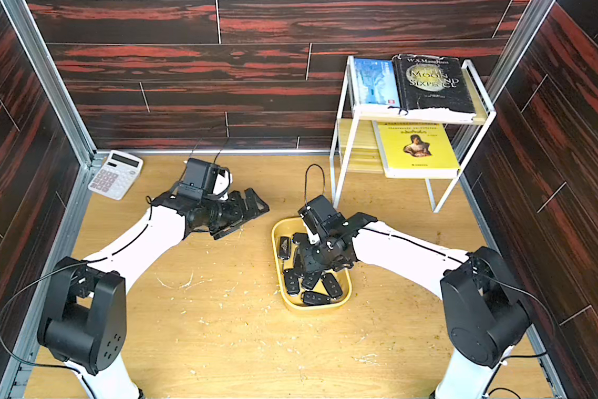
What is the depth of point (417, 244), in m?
0.573
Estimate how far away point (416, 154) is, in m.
0.958
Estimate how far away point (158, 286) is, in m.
0.953
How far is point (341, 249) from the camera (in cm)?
67.6
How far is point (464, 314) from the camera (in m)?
0.478
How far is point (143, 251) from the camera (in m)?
0.548
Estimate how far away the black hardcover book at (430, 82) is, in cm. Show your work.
Edges: (395, 83), (466, 82)
Real size ≈ 16.0 cm
Apparent size = √((466 - 395)² + (83 - 82)²) = 71 px
Focal length ≈ 390 px
Distance from the camera = focal length · real size / apparent size = 390 · 16.0 / 71 = 87.9 cm
